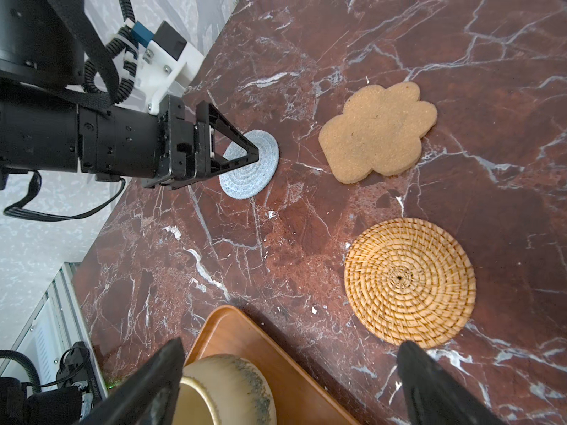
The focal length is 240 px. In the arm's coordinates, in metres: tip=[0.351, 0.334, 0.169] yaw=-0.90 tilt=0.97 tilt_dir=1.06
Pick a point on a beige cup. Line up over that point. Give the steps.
Beige cup: pixel (225, 394)
Going straight down, the gripper lands at: (366, 333)
Offset right in the image ~ -0.096 m
Offset up in the image ~ -0.039 m
Image right, in the arm's axes = (cos(yaw), sin(yaw)) = (cos(-0.90), sin(-0.90)) = (0.622, -0.783)
Image up, in the arm's axes = (-sin(yaw), cos(yaw)) = (0.783, 0.622)
Move = offset right * image right + offset up * image up = -0.096 * (0.622, -0.783) + (-0.039) * (0.783, 0.622) = (-0.090, 0.051) m
Target = tip + move = (0.351, 0.334) + (-0.090, 0.051) = (0.261, 0.385) m
Distance to move = sqrt((-0.090)**2 + 0.051**2) = 0.103 m
Lined up before moving (within 0.02 m)? 0.103 >= 0.02, so no
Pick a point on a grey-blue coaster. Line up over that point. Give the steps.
Grey-blue coaster: pixel (242, 183)
Going straight down, the gripper lands at: (366, 333)
Offset right in the image ~ -0.148 m
Offset up in the image ~ 0.184 m
Image right, in the arm's axes = (cos(yaw), sin(yaw)) = (cos(-0.90), sin(-0.90)) = (0.622, -0.783)
Image up, in the arm's axes = (-sin(yaw), cos(yaw)) = (0.783, 0.622)
Move = offset right * image right + offset up * image up = -0.148 * (0.622, -0.783) + 0.184 * (0.783, 0.622) = (0.052, 0.230) m
Target = tip + move = (0.351, 0.334) + (0.052, 0.230) = (0.403, 0.564) m
Distance to move = sqrt(0.052**2 + 0.230**2) = 0.236 m
Lined up before moving (within 0.02 m)? 0.236 >= 0.02, so no
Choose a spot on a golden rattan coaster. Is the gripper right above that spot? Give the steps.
Golden rattan coaster: pixel (410, 277)
Going straight down, the gripper lands at: (366, 333)
Offset right in the image ~ 0.046 m
Offset up in the image ~ 0.043 m
Image right, in the arm's axes = (cos(yaw), sin(yaw)) = (cos(-0.90), sin(-0.90)) = (0.622, -0.783)
Image up, in the arm's axes = (-sin(yaw), cos(yaw)) = (0.783, 0.622)
Move = offset right * image right + offset up * image up = 0.046 * (0.622, -0.783) + 0.043 * (0.783, 0.622) = (0.062, -0.009) m
Target = tip + move = (0.351, 0.334) + (0.062, -0.009) = (0.413, 0.325) m
Distance to move = sqrt(0.062**2 + (-0.009)**2) = 0.063 m
Lined up (within 0.02 m)? 0.063 >= 0.02, so no
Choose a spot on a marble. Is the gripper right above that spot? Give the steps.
Marble: pixel (521, 177)
Going straight down, the gripper lands at: (366, 333)
Offset right in the image ~ 0.144 m
Offset up in the image ~ 0.113 m
Image right, in the arm's axes = (cos(yaw), sin(yaw)) = (cos(-0.90), sin(-0.90)) = (0.622, -0.783)
Image up, in the arm's axes = (-sin(yaw), cos(yaw)) = (0.783, 0.622)
Move = offset right * image right + offset up * image up = 0.144 * (0.622, -0.783) + 0.113 * (0.783, 0.622) = (0.178, -0.042) m
Target = tip + move = (0.351, 0.334) + (0.178, -0.042) = (0.529, 0.292) m
Distance to move = sqrt(0.178**2 + (-0.042)**2) = 0.183 m
Lined up (within 0.02 m)? 0.183 >= 0.02, so no
